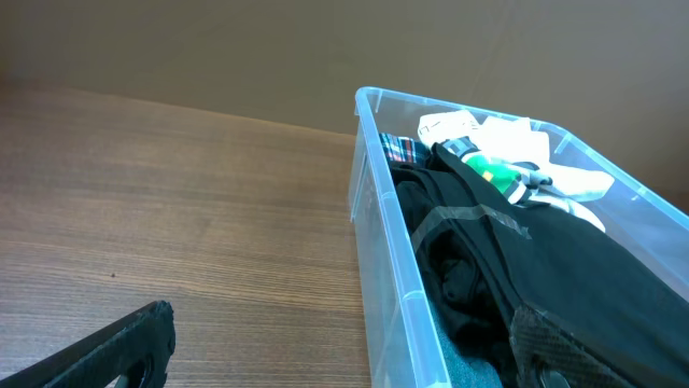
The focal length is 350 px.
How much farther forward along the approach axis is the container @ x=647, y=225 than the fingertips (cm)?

The container @ x=647, y=225 is 19.9cm ahead.

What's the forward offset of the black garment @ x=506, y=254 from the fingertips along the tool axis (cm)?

About 9.1cm along the axis.

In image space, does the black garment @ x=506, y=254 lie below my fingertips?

No.

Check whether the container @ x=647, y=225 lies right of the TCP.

yes

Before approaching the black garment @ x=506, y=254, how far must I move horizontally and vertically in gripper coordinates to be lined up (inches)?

Move 3.6in to the right and 1.8in down.

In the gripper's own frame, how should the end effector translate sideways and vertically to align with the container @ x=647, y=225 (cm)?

Go 27.4cm to the right and 9.0cm down.

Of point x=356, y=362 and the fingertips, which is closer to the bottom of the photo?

Point x=356, y=362 is nearer the bottom of the photo than the fingertips.

